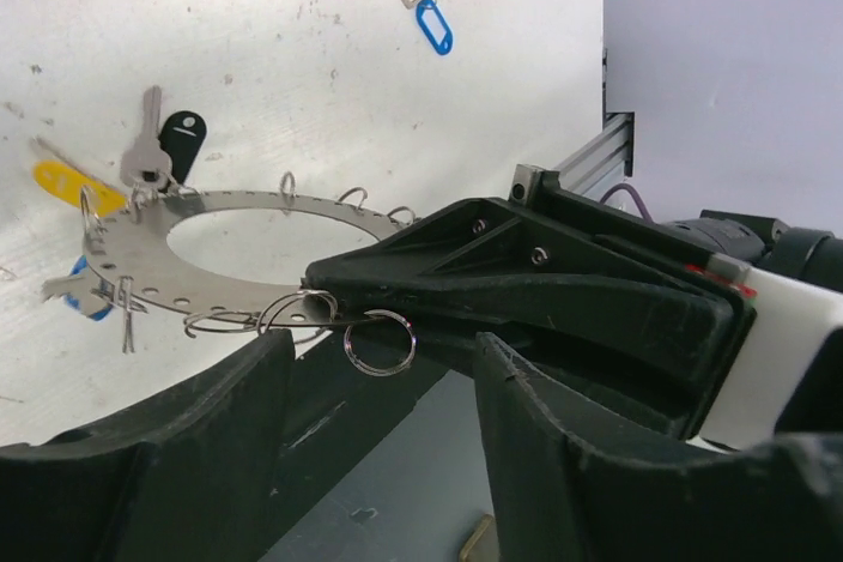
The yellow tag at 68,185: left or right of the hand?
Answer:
Left
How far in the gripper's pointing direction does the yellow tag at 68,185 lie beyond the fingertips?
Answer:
Approximately 11.1 centimetres
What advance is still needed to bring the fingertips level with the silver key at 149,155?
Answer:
Approximately 14.2 centimetres
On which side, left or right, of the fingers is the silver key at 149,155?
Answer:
Left
